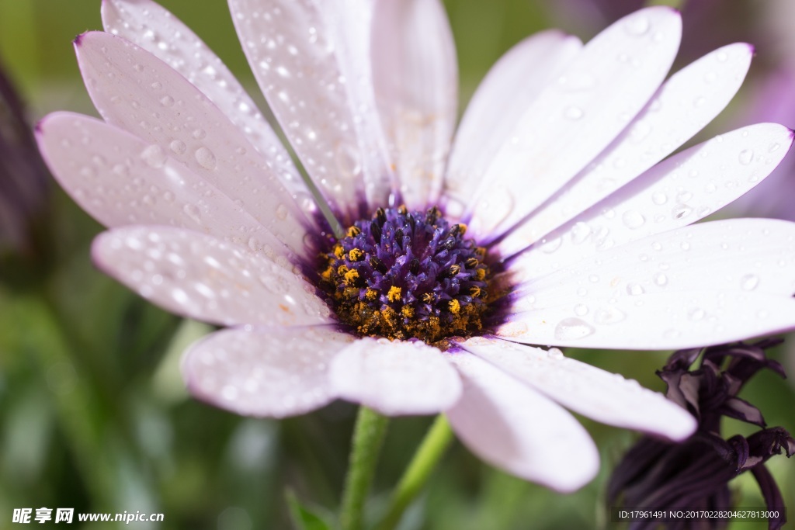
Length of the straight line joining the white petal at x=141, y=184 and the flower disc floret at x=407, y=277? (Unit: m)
0.028 metres.
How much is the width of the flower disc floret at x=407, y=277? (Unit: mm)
15 millimetres.
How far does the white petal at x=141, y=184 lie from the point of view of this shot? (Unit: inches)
3.3 inches.
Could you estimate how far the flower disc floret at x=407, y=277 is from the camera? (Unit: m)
0.104 metres.
